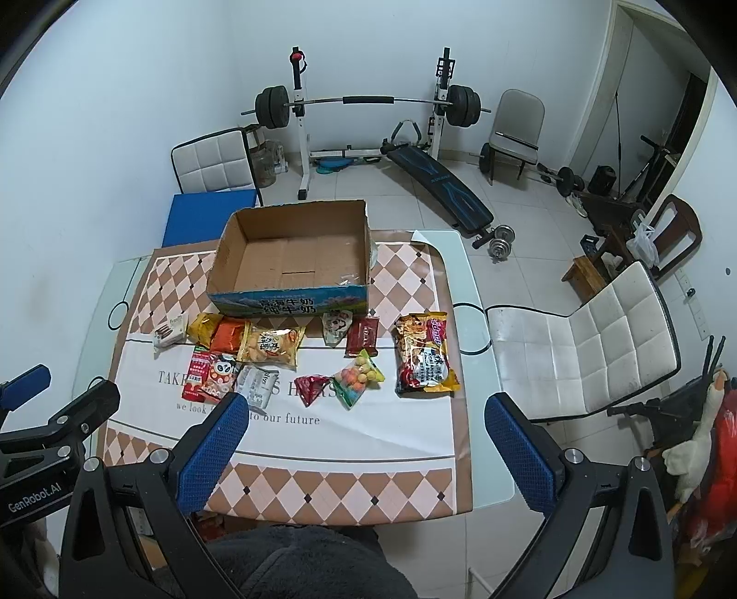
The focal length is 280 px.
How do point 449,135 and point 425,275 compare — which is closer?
point 425,275

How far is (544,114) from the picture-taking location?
148.6 cm

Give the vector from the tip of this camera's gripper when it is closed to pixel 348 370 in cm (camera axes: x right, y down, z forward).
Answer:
(-3.7, 7.3, 40.2)

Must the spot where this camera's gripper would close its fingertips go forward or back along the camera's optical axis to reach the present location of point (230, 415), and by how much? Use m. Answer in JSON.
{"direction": "back", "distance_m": 0.029}

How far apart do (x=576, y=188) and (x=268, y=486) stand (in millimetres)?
3186

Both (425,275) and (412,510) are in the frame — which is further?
(425,275)

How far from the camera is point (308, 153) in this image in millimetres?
1916

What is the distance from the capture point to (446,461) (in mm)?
459

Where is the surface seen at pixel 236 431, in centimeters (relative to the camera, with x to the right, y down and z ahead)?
(-5.6, 5.1, 10.5)

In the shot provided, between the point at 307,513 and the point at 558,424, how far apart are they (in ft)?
4.16

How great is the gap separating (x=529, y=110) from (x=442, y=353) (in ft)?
7.27

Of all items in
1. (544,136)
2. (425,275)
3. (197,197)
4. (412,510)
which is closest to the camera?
(412,510)

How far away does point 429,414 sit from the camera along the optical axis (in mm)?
508

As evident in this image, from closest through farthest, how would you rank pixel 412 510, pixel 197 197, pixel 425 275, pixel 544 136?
pixel 412 510
pixel 425 275
pixel 197 197
pixel 544 136

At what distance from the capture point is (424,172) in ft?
5.87

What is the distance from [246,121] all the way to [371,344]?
2.13 metres

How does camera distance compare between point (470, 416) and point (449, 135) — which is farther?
point (449, 135)

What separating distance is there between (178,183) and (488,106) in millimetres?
2242

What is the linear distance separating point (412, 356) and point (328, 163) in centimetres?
205.0

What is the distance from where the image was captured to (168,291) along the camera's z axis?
0.67 meters

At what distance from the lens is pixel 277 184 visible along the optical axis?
204.9 centimetres

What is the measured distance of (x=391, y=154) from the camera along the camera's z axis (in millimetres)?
1873

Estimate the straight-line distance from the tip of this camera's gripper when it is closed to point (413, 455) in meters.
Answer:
0.41

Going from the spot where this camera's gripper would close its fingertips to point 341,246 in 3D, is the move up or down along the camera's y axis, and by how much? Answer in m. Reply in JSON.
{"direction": "up", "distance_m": 0.205}

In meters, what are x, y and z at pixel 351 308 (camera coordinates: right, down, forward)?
(-0.033, -0.010, 0.586)

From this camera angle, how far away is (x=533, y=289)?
5.013 feet

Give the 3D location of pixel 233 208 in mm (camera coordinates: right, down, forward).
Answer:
(-606, -469, 1125)
